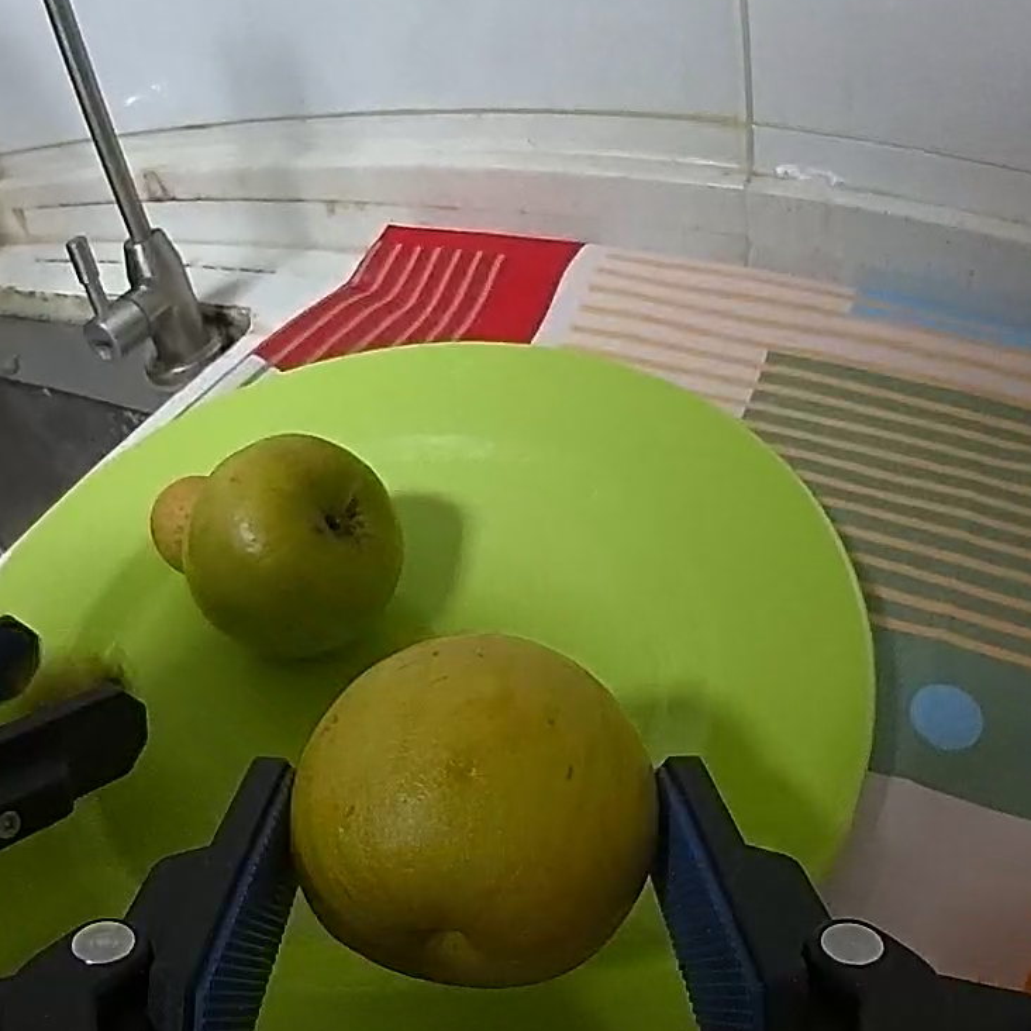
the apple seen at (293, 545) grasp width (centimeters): 4.9
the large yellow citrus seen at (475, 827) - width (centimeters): 4.5
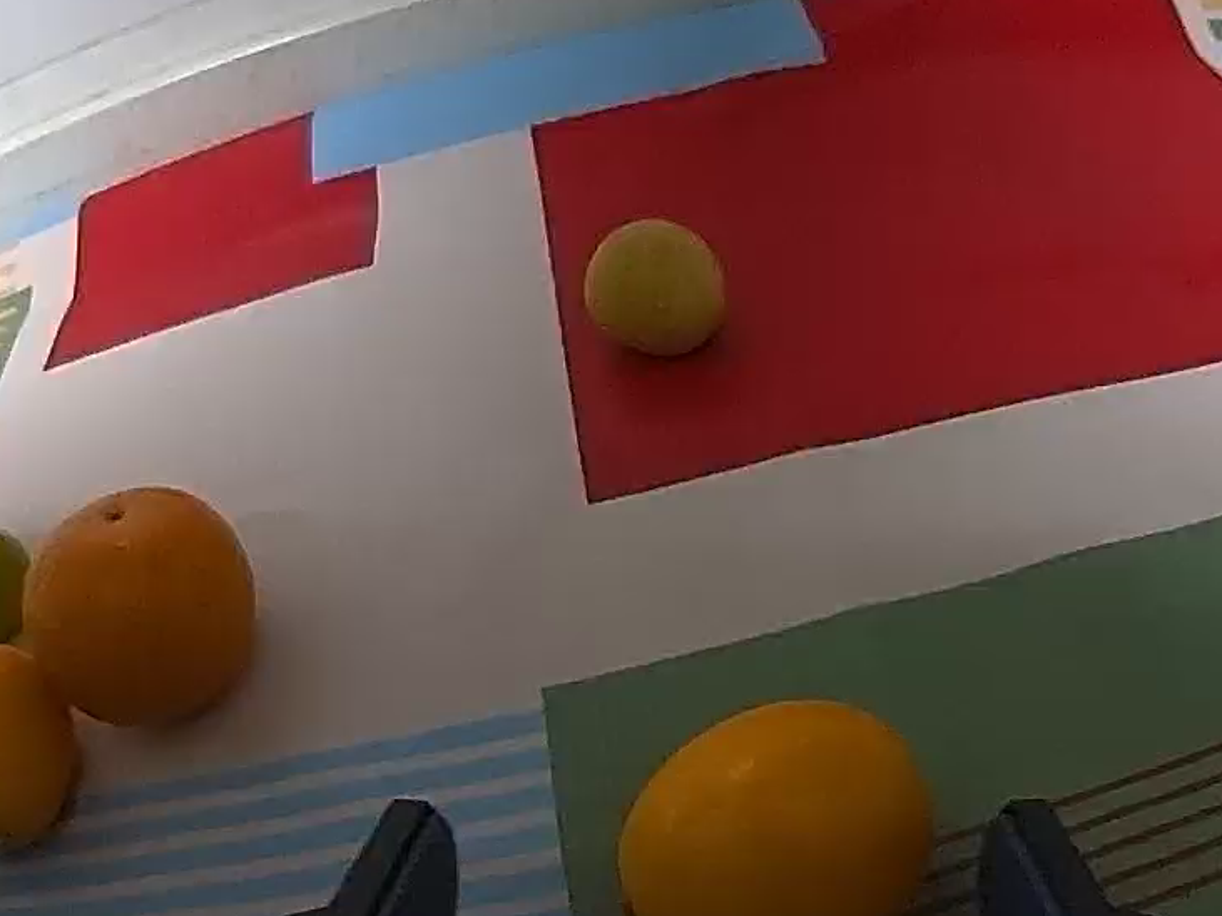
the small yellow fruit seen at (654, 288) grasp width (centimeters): 3.0
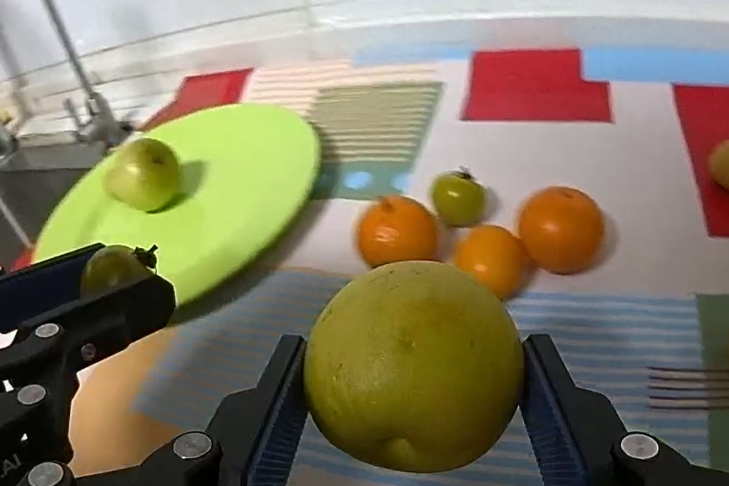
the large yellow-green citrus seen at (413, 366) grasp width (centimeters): 4.6
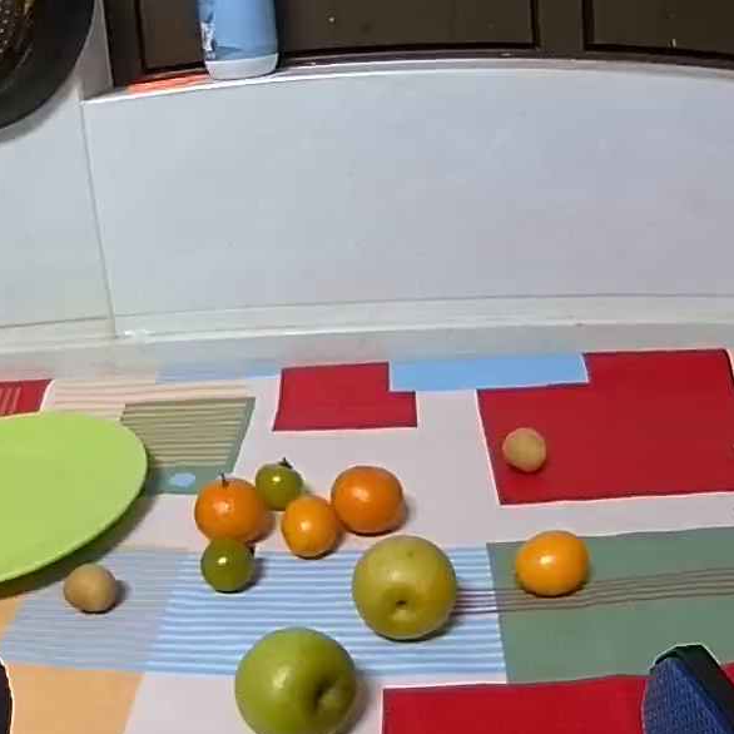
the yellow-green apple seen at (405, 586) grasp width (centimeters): 4.9
